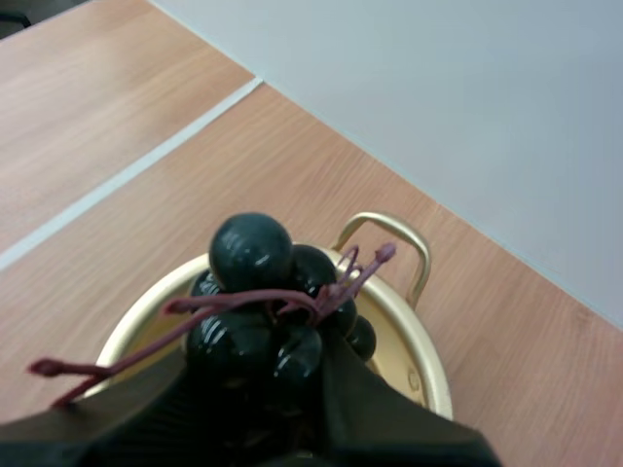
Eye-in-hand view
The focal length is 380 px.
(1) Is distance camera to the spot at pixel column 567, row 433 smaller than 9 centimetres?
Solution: No
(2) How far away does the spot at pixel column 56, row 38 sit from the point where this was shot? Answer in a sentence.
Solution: It's roughly 37.2 centimetres from the lens.
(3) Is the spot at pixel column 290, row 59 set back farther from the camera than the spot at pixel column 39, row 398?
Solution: Yes
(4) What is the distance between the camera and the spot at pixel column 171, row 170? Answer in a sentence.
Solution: It's 30.7 centimetres away.
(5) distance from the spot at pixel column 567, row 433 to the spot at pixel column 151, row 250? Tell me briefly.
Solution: Just about 30.1 centimetres.
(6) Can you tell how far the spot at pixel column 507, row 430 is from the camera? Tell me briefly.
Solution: Estimated at 23.2 centimetres.
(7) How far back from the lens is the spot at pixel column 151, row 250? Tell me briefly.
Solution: Roughly 27.4 centimetres.
